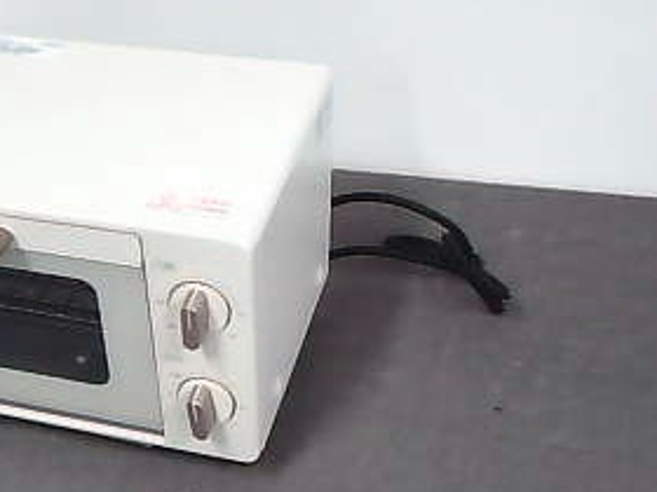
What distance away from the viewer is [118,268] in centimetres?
59.0

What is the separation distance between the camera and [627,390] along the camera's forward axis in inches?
30.52

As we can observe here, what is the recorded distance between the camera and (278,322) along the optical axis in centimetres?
65.9

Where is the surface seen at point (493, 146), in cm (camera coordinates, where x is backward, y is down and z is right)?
(-97.3, -8.7, 14.3)

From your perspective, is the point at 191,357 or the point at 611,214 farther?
the point at 611,214

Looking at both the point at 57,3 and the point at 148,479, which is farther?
the point at 57,3

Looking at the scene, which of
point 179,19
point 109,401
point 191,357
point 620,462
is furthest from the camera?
point 179,19

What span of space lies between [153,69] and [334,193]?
0.291 meters

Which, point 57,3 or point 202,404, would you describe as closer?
point 202,404

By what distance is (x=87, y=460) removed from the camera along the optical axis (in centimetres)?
69.5

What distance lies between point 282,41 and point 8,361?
1.337 ft

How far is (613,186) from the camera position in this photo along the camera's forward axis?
978mm

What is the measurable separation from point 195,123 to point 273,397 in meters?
0.184

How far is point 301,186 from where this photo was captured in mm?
671

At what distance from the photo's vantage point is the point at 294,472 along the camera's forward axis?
699 millimetres

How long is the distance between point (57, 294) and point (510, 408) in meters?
0.330

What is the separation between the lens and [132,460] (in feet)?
2.290

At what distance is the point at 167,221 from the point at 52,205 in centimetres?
6.8

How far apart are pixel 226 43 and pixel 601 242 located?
1.185 ft

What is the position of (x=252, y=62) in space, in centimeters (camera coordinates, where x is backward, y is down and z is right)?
(-72.2, -12.4, -5.2)

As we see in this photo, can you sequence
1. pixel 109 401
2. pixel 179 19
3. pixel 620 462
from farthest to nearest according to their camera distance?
1. pixel 179 19
2. pixel 620 462
3. pixel 109 401

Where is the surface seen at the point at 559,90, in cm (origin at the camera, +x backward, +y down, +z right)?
(-93.2, -12.8, 18.9)

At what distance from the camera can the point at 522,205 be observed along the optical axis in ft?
3.149
